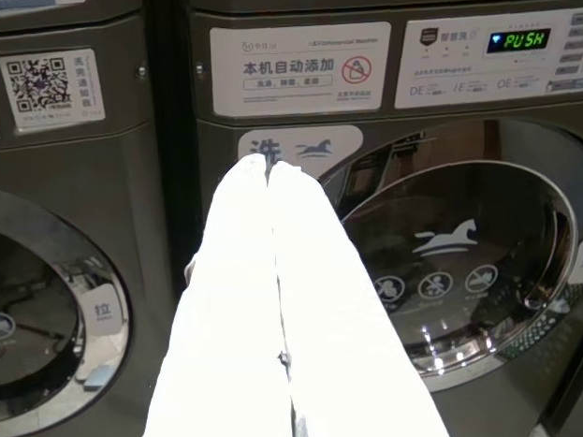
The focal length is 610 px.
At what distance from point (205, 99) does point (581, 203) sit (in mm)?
559

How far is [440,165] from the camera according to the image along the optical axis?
0.812m

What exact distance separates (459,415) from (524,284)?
33.5cm

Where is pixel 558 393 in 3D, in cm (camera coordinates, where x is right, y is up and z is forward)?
(54.1, -36.0, 133.4)

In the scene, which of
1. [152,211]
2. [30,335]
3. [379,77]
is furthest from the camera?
[30,335]

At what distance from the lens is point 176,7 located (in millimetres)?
659

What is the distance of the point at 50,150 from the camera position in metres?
0.685

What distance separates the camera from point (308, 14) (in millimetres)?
641

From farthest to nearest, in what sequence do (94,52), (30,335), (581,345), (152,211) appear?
1. (581,345)
2. (30,335)
3. (152,211)
4. (94,52)

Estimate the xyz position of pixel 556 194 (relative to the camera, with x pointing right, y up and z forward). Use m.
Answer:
(0.358, 0.034, 0.891)

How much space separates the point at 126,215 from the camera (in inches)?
30.53

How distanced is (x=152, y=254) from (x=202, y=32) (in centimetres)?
32.7

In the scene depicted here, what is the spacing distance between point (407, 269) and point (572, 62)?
349mm

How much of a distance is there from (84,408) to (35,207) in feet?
1.382

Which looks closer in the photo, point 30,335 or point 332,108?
point 332,108

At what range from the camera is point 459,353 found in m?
1.079

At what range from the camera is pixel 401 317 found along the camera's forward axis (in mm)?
993

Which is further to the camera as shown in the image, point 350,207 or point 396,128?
point 350,207

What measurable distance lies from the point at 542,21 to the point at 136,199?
1.668 feet

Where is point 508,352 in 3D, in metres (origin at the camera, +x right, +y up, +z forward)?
(0.365, -0.229, 1.099)

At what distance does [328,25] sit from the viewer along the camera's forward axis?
652 mm

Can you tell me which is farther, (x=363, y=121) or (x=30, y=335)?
(x=30, y=335)

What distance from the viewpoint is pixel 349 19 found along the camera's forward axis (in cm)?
65.1
